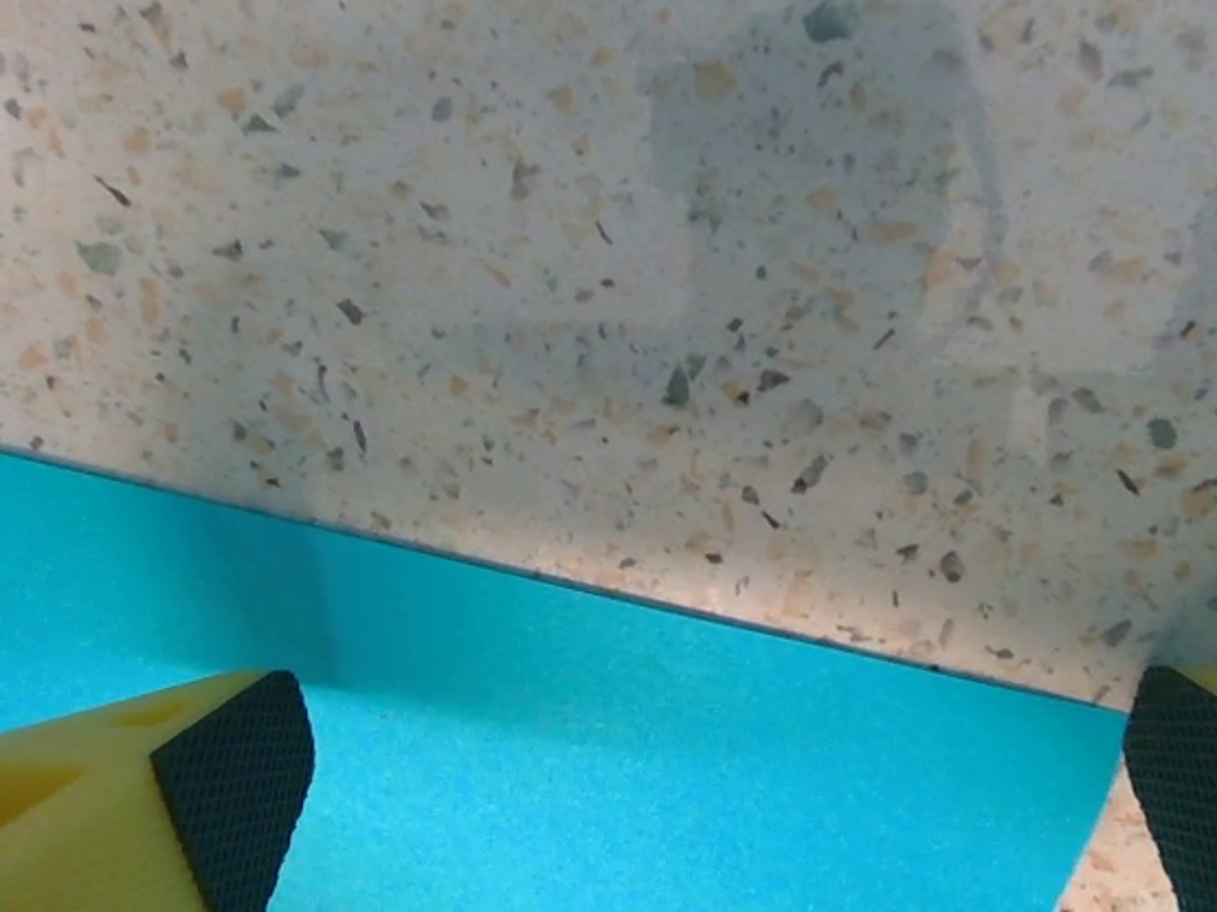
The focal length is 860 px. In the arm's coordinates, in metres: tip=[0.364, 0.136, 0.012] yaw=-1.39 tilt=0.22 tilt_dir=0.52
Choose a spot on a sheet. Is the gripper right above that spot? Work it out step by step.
Sheet: at (660, 761)
Where the gripper would land: (721, 692)
Gap right in the picture ≈ -0.008 m
Gap up in the picture ≈ -0.010 m
Picture right, in the arm's axes = (cos(yaw), sin(yaw)) = (cos(-1.39), sin(-1.39)) = (0.180, -0.984)
Picture up, in the arm's axes = (-sin(yaw), cos(yaw)) = (0.984, 0.180)
Move = gap right * picture right + gap up * picture up = -0.008 * (0.180, -0.984) + (-0.010) * (0.984, 0.180) = (-0.011, 0.006) m
New position = tip + move = (0.364, 0.136) + (-0.011, 0.006) = (0.353, 0.142) m
Length of the move = sqrt((-0.011)^2 + 0.006^2) = 0.013 m
Lined up (within 0.02 m)? 0.013 < 0.02, so yes
